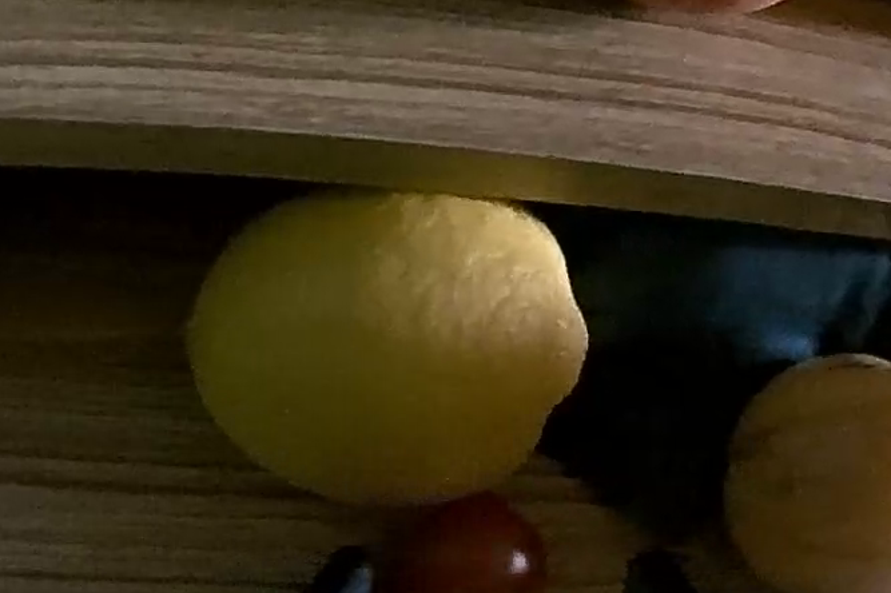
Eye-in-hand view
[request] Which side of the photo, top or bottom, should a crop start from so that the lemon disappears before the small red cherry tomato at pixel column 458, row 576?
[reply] Top
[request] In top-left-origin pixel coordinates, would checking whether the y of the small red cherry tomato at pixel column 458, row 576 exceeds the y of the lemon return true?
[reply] Yes
